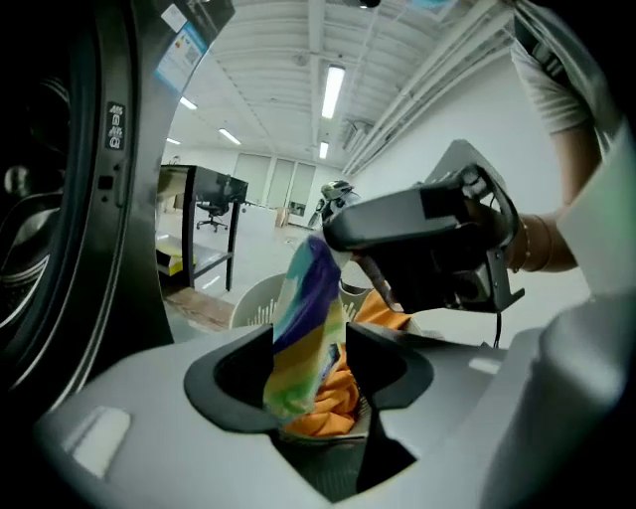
Operator: Is the basket @ (252, 304) less than 200mm away from where the picture was taken? (Y/N)
Robot: N
Operator: Is the spot at (220, 287) less than 2100mm away from where the picture was taken? (Y/N)
Robot: Y
Operator: Is the spot at (263, 270) less than 1000mm away from where the picture was taken? (Y/N)
Robot: N
